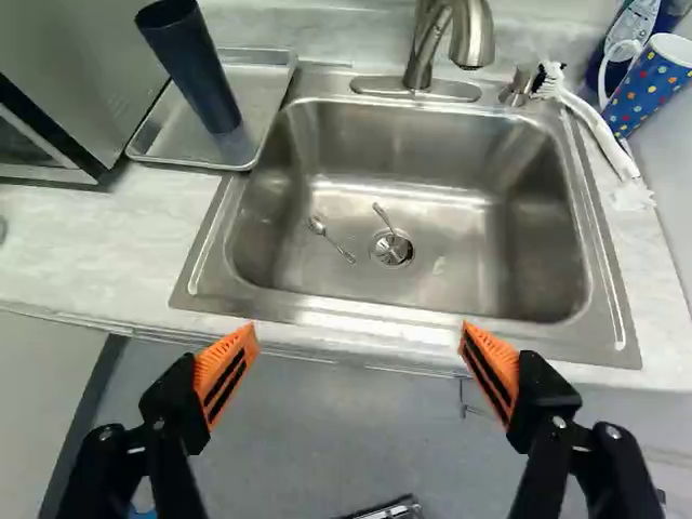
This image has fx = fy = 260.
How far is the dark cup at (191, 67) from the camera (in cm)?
40.0
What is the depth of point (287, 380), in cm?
112.4
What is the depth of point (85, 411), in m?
1.038
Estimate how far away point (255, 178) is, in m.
0.458
